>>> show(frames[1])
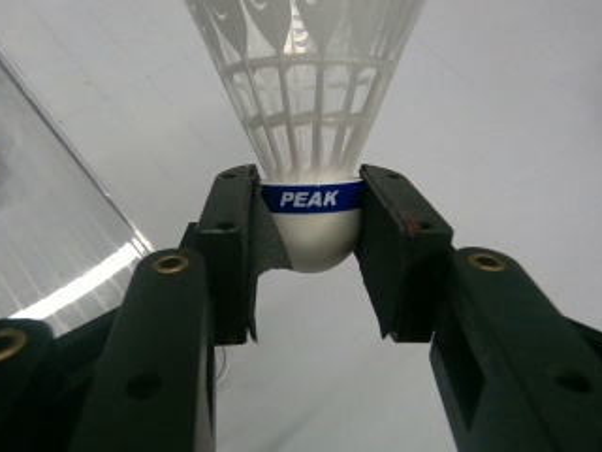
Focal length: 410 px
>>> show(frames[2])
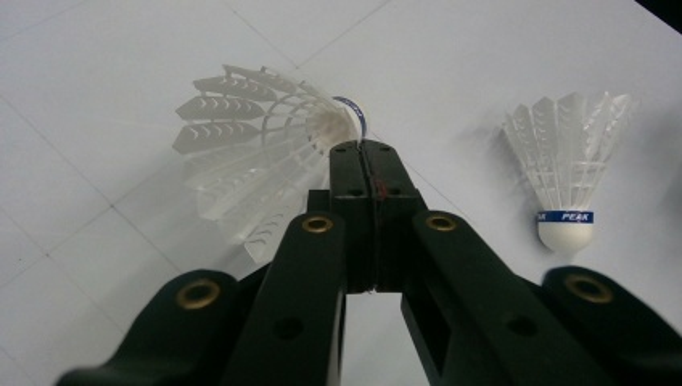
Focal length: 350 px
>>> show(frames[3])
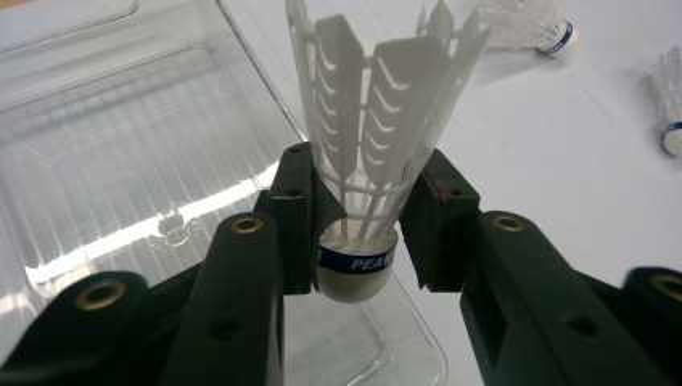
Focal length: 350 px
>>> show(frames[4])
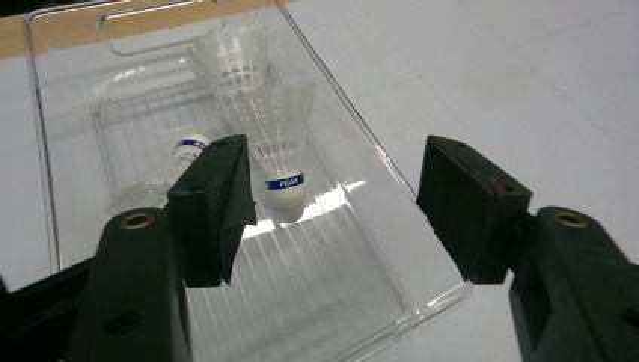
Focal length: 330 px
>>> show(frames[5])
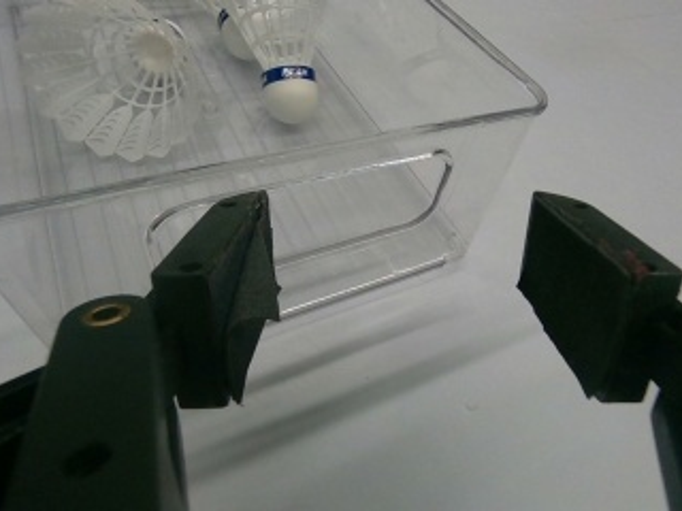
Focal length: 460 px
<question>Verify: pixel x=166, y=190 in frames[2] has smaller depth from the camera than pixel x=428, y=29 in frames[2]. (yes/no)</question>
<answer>Yes.</answer>
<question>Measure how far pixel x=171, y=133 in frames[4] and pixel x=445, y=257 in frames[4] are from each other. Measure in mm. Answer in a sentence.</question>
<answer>The distance is about 225 mm.</answer>
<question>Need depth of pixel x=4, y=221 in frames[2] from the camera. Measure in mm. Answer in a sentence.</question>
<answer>That's 145 mm.</answer>
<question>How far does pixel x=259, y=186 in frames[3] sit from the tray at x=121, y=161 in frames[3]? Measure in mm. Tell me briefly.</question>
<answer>Just about 87 mm.</answer>
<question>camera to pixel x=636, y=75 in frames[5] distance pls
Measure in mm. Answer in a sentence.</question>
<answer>It's roughly 327 mm from the lens.</answer>
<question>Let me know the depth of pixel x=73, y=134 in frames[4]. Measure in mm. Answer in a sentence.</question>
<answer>The camera is 249 mm from pixel x=73, y=134 in frames[4].</answer>
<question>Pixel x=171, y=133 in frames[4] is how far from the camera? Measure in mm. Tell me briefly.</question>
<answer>Roughly 258 mm.</answer>
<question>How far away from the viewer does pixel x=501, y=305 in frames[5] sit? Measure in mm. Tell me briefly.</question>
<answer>Roughly 183 mm.</answer>
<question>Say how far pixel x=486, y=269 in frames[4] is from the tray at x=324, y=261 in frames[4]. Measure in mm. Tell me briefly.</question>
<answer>Roughly 142 mm in a straight line.</answer>
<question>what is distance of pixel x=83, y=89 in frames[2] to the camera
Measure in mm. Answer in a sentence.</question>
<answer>The depth is 172 mm.</answer>
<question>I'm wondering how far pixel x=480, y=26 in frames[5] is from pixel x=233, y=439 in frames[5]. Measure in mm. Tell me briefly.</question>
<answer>Somewhere around 334 mm.</answer>
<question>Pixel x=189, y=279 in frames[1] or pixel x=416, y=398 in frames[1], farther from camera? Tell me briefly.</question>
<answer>Looks like pixel x=416, y=398 in frames[1].</answer>
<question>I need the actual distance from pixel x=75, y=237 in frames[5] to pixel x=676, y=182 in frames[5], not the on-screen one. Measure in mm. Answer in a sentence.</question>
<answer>The distance is about 293 mm.</answer>
